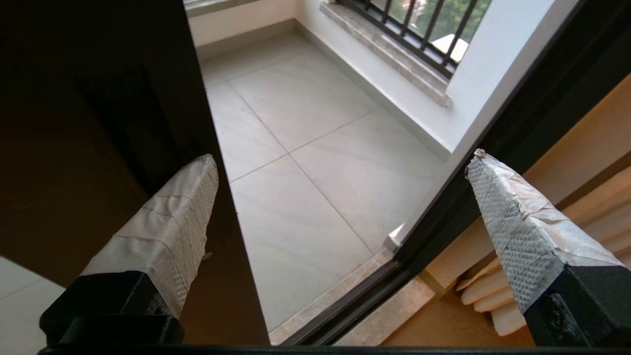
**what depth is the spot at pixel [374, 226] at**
Approx. 1.30 m

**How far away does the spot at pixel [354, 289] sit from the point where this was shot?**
Approx. 1.13 m

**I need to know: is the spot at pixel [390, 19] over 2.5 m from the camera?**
No

